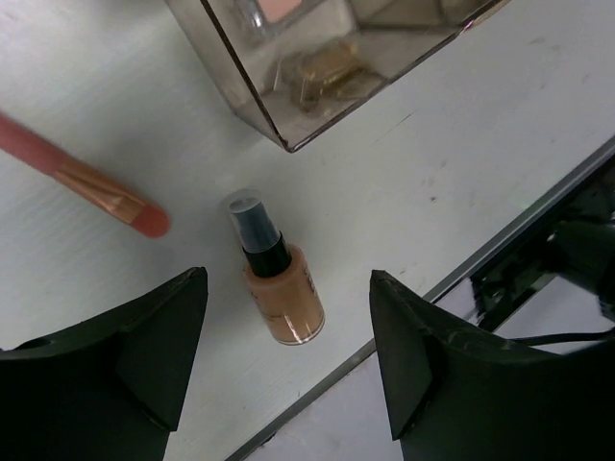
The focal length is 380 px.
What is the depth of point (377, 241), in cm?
26.7
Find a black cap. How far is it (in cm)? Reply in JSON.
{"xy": [268, 255], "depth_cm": 19.6}
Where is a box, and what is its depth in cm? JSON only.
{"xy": [288, 144], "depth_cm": 13.1}
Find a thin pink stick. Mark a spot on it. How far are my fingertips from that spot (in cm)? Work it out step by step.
Where the fingertips would meet: at (286, 276), depth ≈ 14.9 cm
Thin pink stick: at (82, 180), depth ≈ 16.0 cm
Ahead = object depth − fingertip depth = 16.0 − 14.9 = 1.1 cm
Right of the fingertips ≈ -8.8 cm
Down from the fingertips ≈ -4.0 cm
Total distance = √(ahead² + right² + down²) = √(1.1² + (-8.8)² + (-4.0)²) = 9.7 cm
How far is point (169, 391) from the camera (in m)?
0.109
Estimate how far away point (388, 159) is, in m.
0.240
